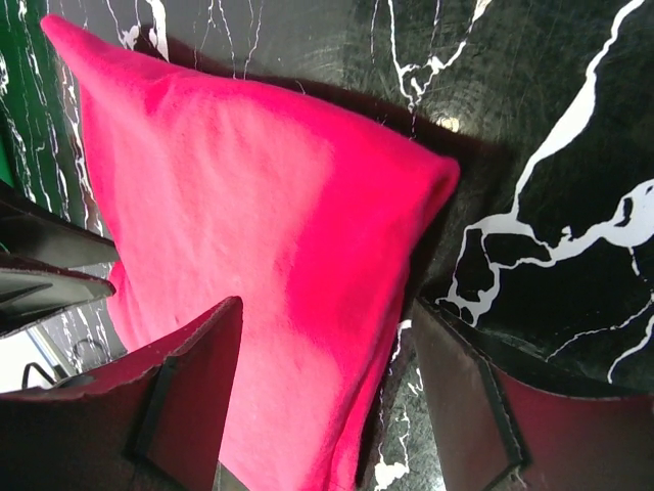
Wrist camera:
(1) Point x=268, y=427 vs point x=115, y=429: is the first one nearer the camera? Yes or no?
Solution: No.
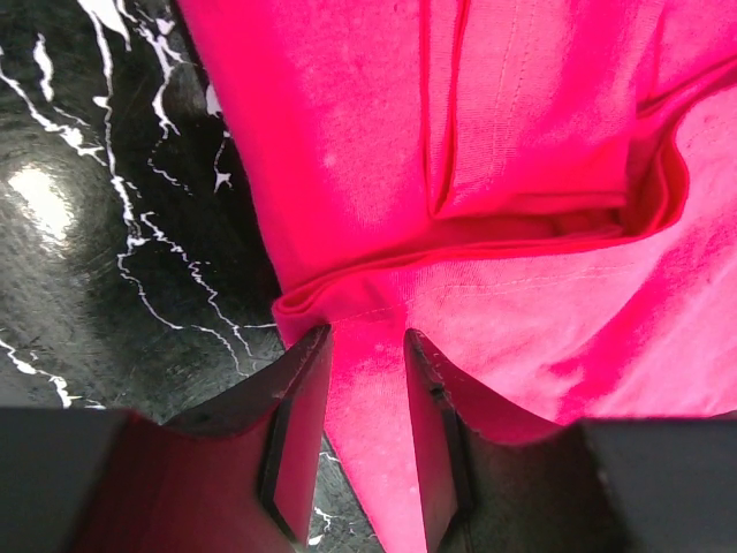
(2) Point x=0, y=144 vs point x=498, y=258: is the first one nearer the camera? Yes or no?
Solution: Yes.
